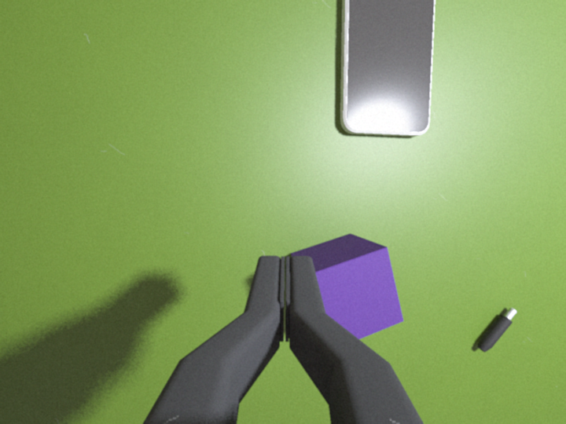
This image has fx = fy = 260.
What side-to-side motion aligns the claw with the block? Roughly is fine.
Answer: 4 centimeters right
Straight-line distance, gripper fingertips to the phone? Roughly is fine.
Answer: 17 centimeters
How far is the plug laterally from where the fingertips are? Roughly is fine.
Answer: 19 centimeters right
In the wrist camera image, what side-to-side and up-down translation aligns the tool tip with the surface at 71,89? Roughly is fine.
Answer: 13 centimeters left / 6 centimeters up
